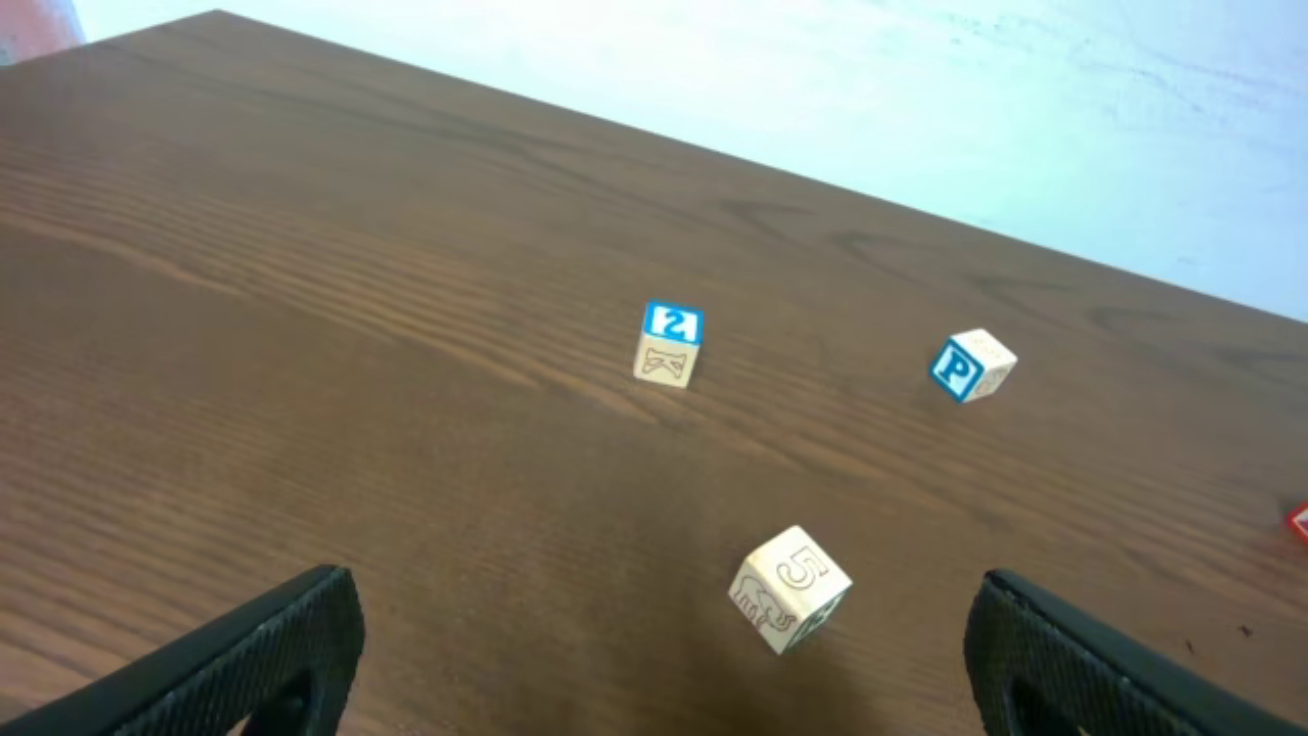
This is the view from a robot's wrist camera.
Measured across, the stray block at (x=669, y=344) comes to 1.2 inches.
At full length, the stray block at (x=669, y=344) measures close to 1.6 inches.
